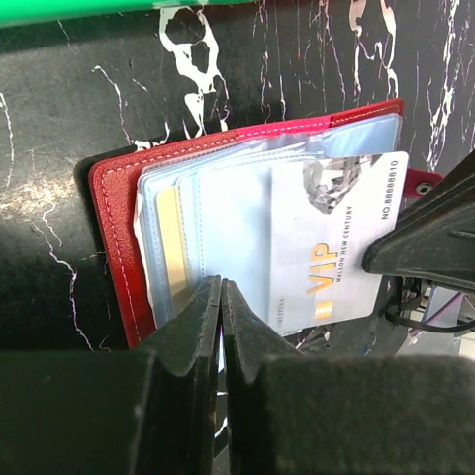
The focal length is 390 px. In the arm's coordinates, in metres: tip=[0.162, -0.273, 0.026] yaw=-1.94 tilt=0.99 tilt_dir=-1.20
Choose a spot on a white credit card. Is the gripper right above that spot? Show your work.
White credit card: pixel (333, 205)
Spot straight below the gripper: (192, 278)
Error right in the image ≈ 0.037 m
Error up in the image ≈ 0.030 m
Image right, in the arm's axes = (cos(yaw), sin(yaw)) = (cos(-1.94), sin(-1.94)) = (-0.361, -0.933)
Image up, in the arm's axes = (-sin(yaw), cos(yaw)) = (0.933, -0.361)
Move = error right · image right + error up · image up = 0.037 · (-0.361, -0.933) + 0.030 · (0.933, -0.361) = (0.015, -0.045) m
New position = tip + move = (0.162, -0.273) + (0.015, -0.045) = (0.177, -0.318) m
Distance to move = √(0.015² + (-0.045)²) = 0.047 m
Lined up (within 0.02 m)? 0.047 ≥ 0.02, so no
